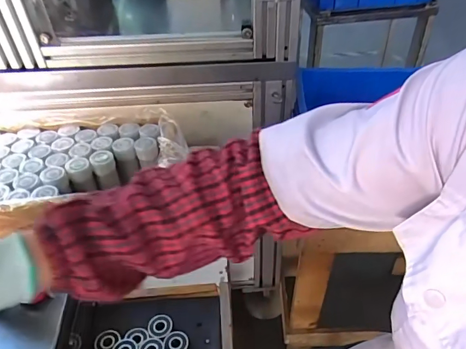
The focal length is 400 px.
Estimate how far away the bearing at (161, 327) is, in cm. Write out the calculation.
Endpoints: (147, 326), (172, 326)
True size ≈ 3.3 cm
Apparent size = 172 - 147 = 25 px
Depth = focal length × true size / apparent size = 400 × 3.3 / 25 = 52.8 cm
